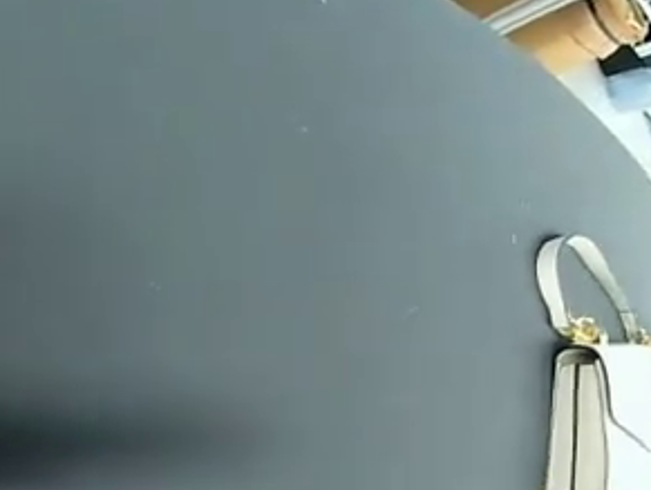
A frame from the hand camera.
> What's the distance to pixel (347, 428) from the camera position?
The camera is 20.5 centimeters from pixel (347, 428).
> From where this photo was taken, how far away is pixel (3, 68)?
Somewhere near 15.3 centimeters.
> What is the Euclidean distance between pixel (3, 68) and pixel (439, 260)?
Just about 23.8 centimeters.
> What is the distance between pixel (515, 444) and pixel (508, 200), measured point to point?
I'd say 16.8 centimeters.
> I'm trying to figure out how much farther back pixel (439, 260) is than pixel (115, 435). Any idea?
11.4 centimeters.
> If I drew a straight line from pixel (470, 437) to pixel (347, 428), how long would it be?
Just about 9.2 centimeters.
